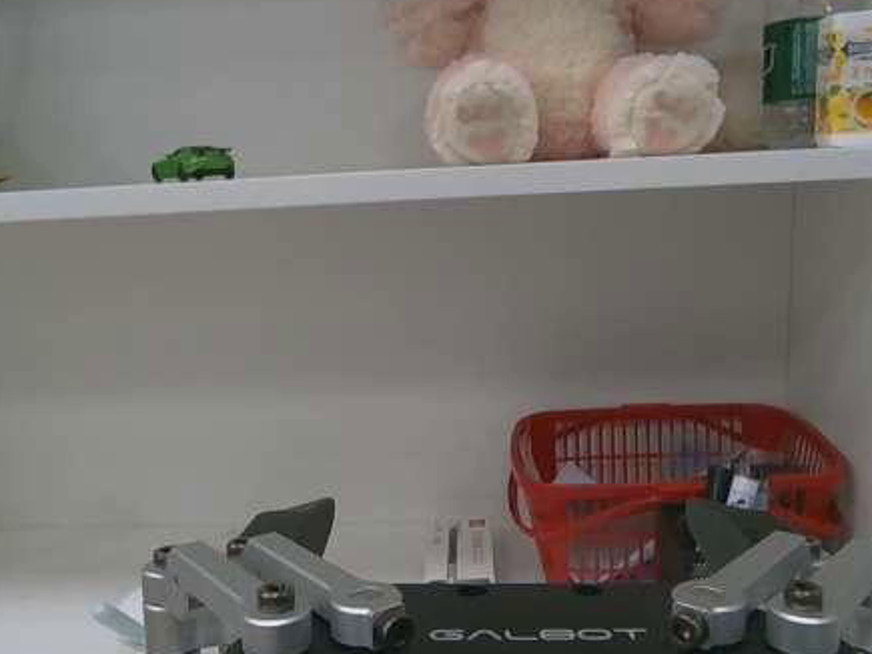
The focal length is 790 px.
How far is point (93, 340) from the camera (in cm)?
77.1
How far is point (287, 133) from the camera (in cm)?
71.4
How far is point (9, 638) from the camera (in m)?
0.62
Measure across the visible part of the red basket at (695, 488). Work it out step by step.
Actual size ≈ 25.8 cm
Edge pixels: (509, 501), (847, 479)
Size in pixels = sqrt((847 - 509)^2 + (501 - 479)^2) = 339 px
